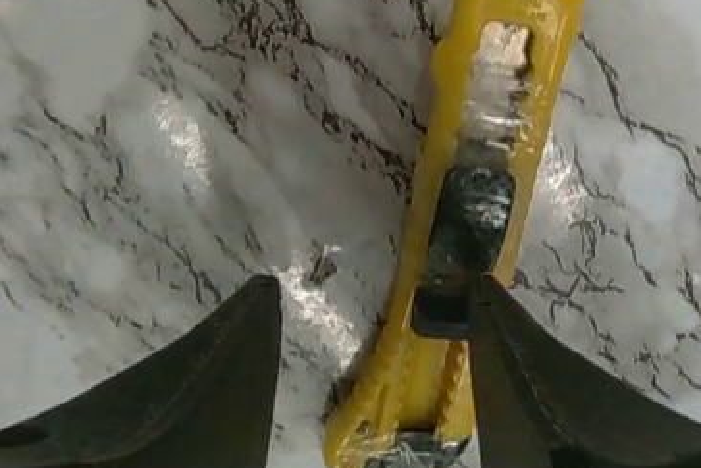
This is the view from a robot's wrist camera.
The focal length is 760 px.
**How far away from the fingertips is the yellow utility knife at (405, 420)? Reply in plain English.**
The gap from the gripper tips to the yellow utility knife at (405, 420) is around 0.040 meters.

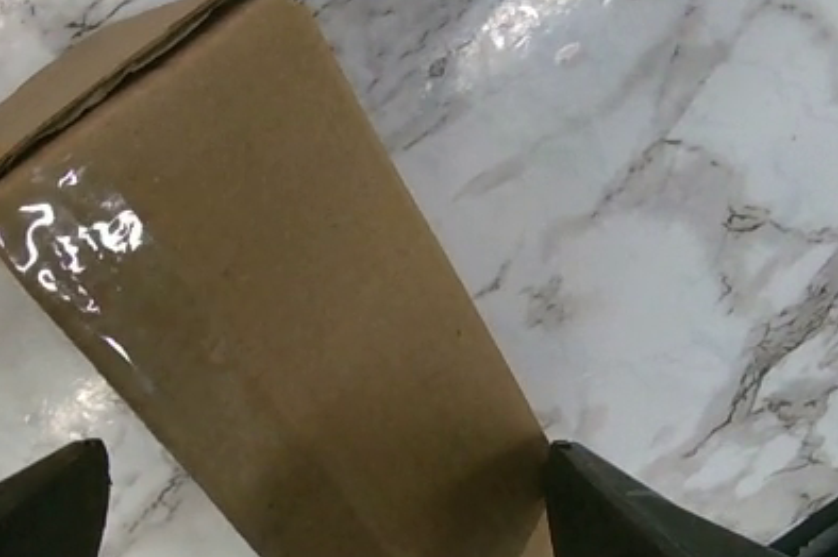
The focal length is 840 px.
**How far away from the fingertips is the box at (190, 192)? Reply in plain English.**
The gap from the gripper tips to the box at (190, 192) is around 0.059 meters.

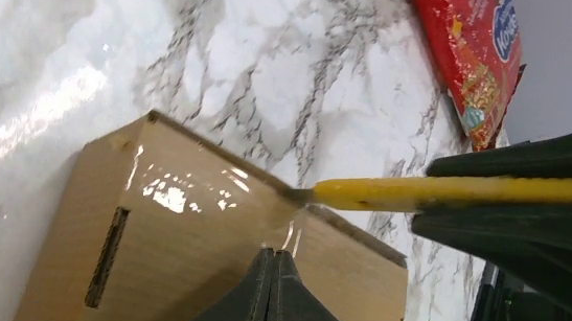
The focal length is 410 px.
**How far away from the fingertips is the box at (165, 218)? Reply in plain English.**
The gap from the gripper tips to the box at (165, 218) is around 0.041 meters.

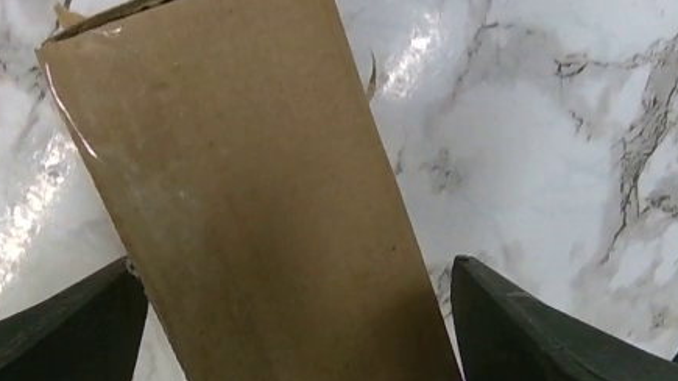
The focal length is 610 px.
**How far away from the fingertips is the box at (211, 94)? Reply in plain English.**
The gap from the gripper tips to the box at (211, 94) is around 0.058 meters.

